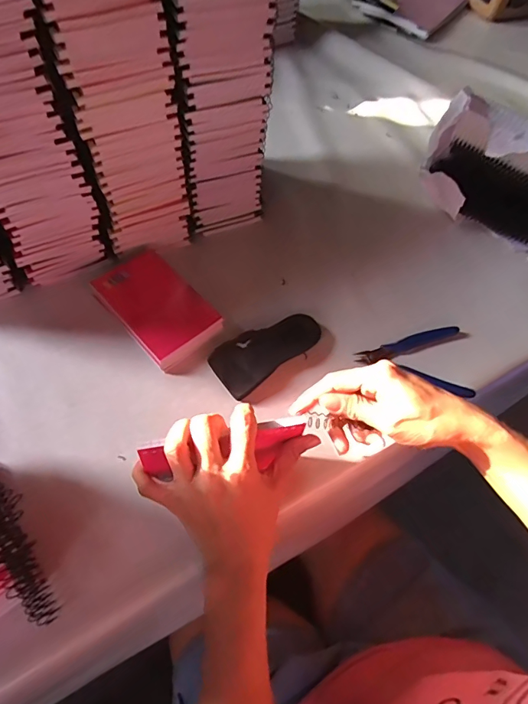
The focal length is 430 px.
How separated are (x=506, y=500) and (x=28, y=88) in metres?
0.502

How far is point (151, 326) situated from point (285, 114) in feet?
1.469

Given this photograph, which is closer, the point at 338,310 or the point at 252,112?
the point at 252,112

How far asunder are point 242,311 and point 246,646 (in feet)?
1.028

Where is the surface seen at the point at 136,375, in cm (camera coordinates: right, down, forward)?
(-13.0, 2.4, 43.6)

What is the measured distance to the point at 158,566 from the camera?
1.221ft

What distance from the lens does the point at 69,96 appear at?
1.158 ft

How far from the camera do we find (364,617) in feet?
1.593

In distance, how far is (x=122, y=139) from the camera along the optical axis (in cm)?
40.1

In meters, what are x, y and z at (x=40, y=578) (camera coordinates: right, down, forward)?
(-0.175, 0.178, 0.334)

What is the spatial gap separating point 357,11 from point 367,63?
0.206 meters

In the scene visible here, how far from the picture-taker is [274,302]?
495 millimetres

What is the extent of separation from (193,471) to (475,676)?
251 millimetres

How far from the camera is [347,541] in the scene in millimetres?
555

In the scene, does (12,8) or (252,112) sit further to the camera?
(252,112)

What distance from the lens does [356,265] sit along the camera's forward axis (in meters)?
0.530

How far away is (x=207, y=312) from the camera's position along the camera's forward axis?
44.8 centimetres

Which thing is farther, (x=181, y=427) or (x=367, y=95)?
(x=367, y=95)

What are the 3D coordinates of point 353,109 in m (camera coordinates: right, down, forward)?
(0.147, -0.398, 0.698)

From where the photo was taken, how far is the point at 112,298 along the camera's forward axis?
453mm

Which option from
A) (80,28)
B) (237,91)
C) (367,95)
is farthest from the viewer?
(367,95)

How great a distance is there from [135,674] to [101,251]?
3.432 feet

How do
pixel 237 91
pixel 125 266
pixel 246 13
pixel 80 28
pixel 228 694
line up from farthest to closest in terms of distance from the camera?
1. pixel 125 266
2. pixel 237 91
3. pixel 246 13
4. pixel 80 28
5. pixel 228 694
